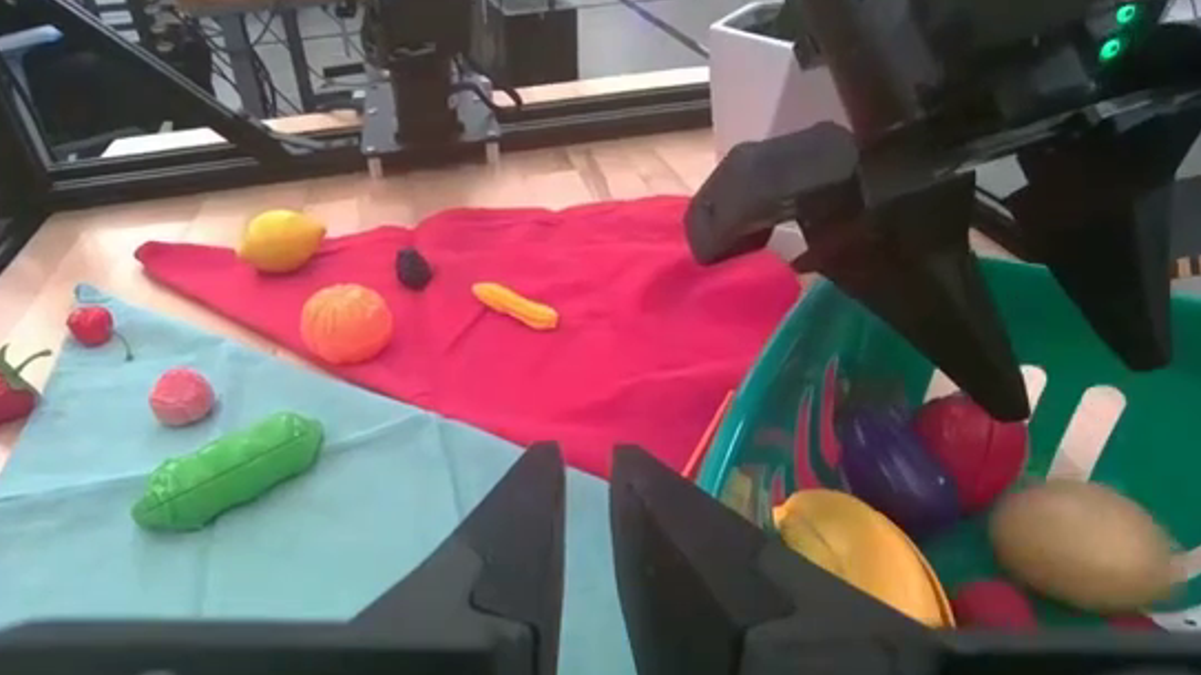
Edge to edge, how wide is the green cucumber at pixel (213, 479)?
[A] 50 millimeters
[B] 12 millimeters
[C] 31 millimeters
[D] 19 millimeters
C
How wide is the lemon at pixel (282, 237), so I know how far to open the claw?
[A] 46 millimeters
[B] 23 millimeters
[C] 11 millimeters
A
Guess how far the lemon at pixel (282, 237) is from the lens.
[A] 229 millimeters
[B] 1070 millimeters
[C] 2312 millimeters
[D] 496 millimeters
D
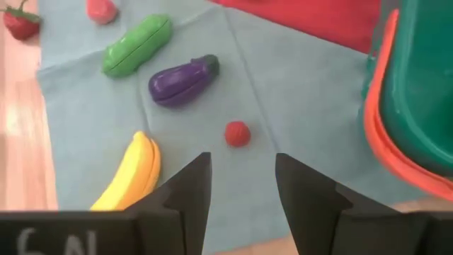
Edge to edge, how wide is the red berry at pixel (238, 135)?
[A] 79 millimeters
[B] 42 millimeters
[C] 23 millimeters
C
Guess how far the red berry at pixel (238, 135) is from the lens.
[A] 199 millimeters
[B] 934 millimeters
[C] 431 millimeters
A
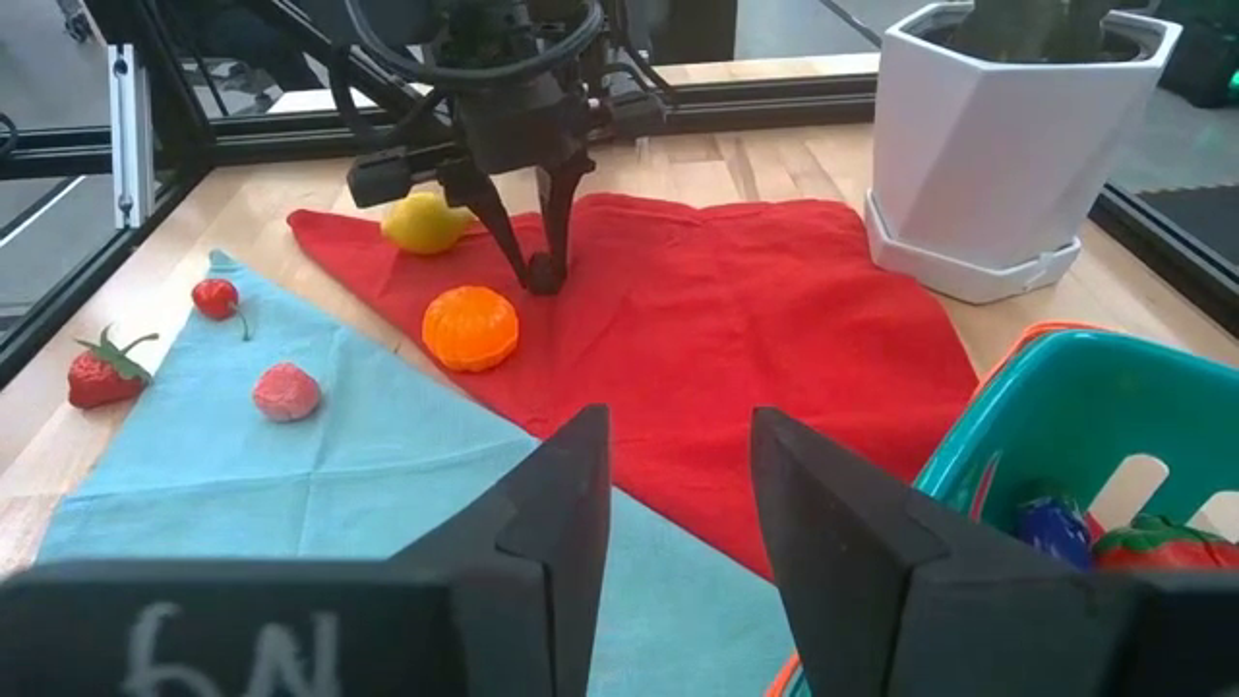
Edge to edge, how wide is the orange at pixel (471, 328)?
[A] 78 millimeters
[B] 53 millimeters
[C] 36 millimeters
B
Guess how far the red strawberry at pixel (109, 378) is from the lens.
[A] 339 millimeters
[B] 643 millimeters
A
